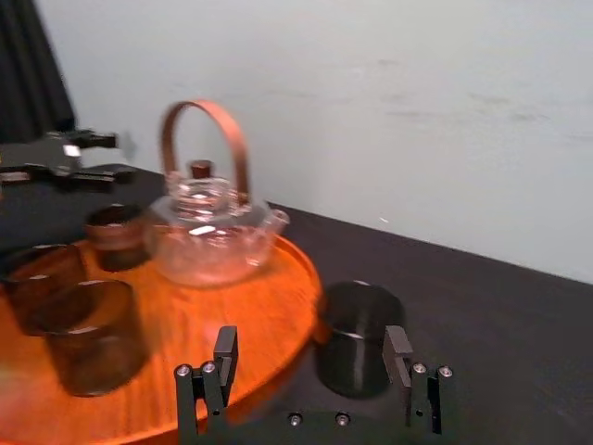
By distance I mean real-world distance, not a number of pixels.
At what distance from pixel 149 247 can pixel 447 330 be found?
0.307 m

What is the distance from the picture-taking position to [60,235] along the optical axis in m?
0.520

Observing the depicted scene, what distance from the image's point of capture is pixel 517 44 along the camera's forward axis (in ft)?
1.207

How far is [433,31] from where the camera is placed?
0.408 m

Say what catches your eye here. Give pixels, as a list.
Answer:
- glass (357, 337)

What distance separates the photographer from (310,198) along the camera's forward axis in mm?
590

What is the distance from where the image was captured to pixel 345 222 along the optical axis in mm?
551

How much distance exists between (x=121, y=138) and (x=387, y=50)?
675mm

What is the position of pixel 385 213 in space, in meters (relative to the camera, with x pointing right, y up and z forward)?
(0.125, 0.021, 0.521)

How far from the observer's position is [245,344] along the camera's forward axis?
0.311 metres

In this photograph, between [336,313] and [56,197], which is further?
[56,197]

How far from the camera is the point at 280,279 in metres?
0.401

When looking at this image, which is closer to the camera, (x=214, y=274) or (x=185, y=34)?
(x=214, y=274)

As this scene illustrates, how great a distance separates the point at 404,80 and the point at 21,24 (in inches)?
36.33

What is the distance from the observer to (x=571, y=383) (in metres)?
0.270

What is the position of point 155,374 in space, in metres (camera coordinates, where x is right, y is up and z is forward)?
(-0.112, -0.114, 0.284)

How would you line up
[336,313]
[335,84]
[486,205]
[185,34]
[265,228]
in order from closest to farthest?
[336,313] → [265,228] → [486,205] → [335,84] → [185,34]

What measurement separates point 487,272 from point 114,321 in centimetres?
38.2
